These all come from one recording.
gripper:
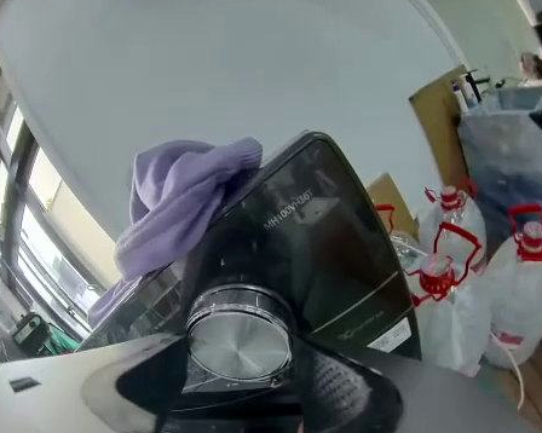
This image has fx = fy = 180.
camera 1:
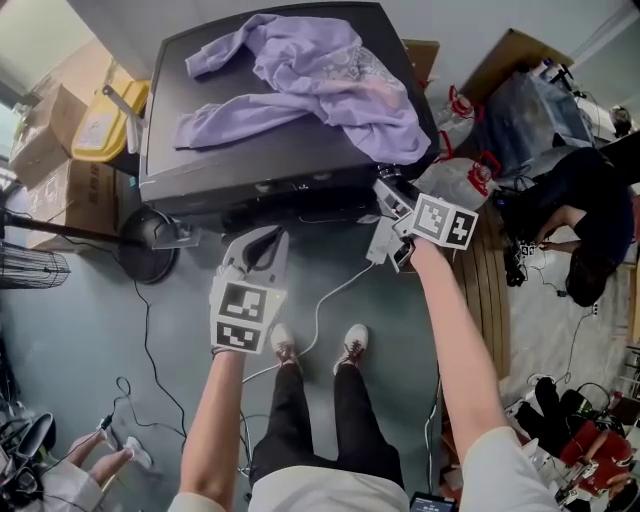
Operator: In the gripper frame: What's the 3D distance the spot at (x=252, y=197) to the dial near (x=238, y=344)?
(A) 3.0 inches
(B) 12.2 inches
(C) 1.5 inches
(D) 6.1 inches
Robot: A
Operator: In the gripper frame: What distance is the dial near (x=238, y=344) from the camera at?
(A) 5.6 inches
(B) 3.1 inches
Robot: B
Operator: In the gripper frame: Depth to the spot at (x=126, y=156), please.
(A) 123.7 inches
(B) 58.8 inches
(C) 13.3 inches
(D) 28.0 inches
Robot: D
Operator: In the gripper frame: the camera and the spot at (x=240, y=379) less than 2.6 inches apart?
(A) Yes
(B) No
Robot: B
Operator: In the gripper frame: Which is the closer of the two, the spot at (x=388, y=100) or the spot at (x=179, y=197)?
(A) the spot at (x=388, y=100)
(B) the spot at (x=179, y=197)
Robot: B
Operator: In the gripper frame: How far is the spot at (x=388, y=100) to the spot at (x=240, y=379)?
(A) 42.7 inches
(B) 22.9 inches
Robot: A
